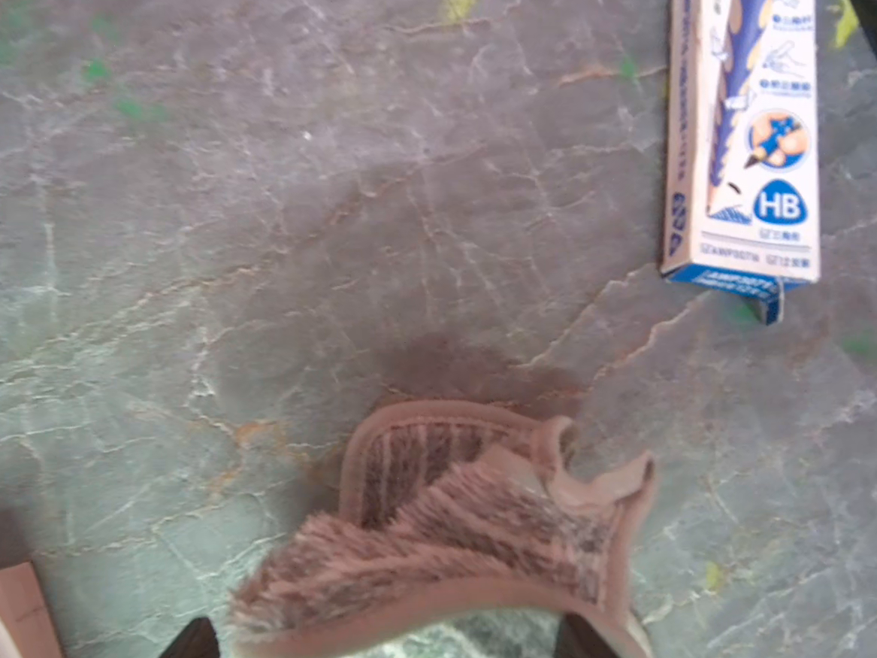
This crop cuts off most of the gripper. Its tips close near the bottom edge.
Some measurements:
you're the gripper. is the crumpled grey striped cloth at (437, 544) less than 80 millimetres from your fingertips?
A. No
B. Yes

B

